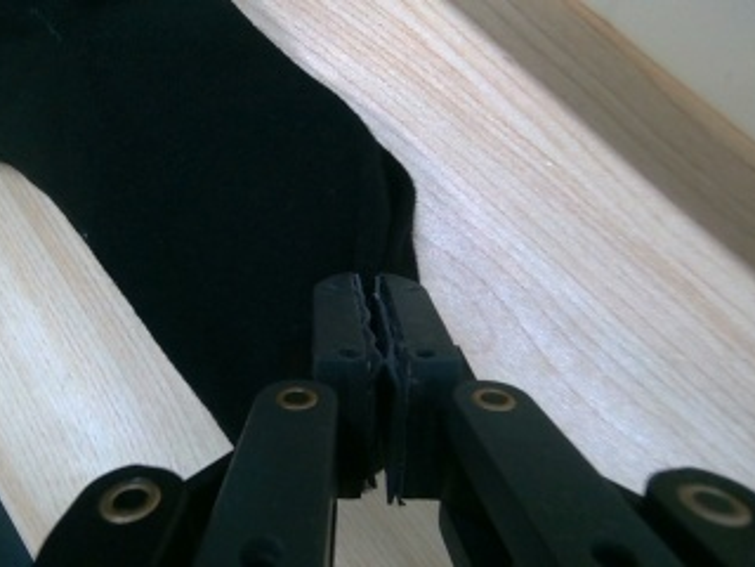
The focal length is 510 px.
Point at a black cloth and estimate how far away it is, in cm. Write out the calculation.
Location: (225, 183)
Edges: (78, 228), (277, 53)
Span in pixels = √((277 - 78)² + (228 - 53)²) = 265 px
Physical span ≈ 7.8 cm
Depth = focal length × physical span / span in pixels = 510 × 7.8 / 265 = 15.0 cm
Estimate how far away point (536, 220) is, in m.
0.133
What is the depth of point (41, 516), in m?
0.142
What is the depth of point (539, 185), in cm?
13.4
